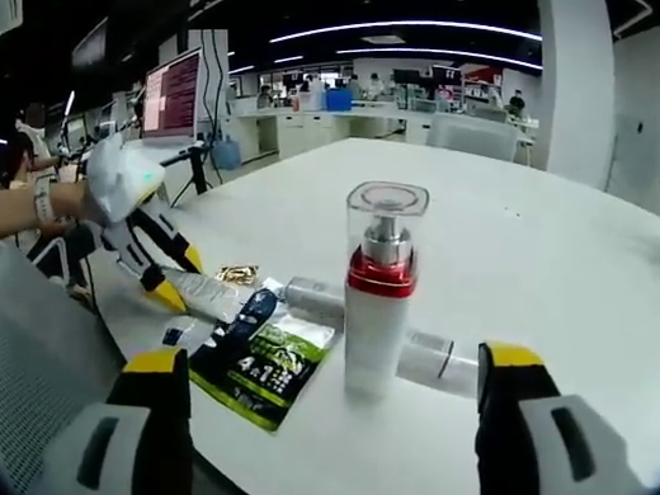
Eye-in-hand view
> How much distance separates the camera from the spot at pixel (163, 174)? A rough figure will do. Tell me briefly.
About 9 inches from the camera.
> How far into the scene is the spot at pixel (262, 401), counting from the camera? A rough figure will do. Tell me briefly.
Looks like 7 inches.
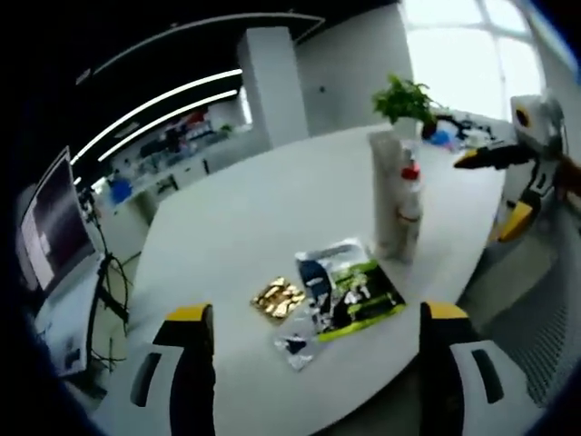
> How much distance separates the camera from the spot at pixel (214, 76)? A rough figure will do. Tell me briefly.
About 115 inches from the camera.
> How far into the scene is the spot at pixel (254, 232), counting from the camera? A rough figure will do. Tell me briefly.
Looks like 16 inches.
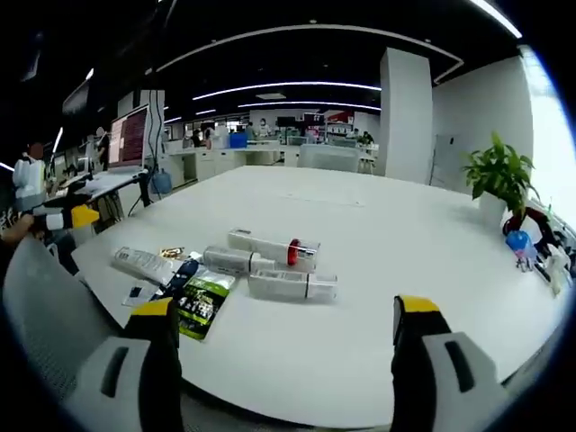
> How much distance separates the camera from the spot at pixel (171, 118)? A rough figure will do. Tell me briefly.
About 177 inches from the camera.
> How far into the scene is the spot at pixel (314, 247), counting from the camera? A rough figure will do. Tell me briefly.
Looks like 12 inches.
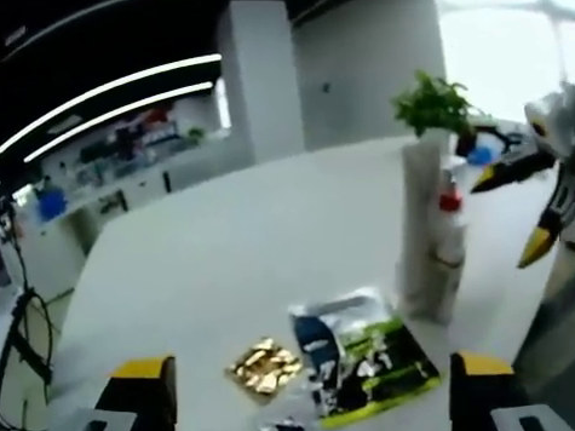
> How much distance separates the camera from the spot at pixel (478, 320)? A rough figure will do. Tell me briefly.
About 8 inches from the camera.
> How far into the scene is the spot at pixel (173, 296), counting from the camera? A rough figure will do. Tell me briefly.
Looks like 14 inches.
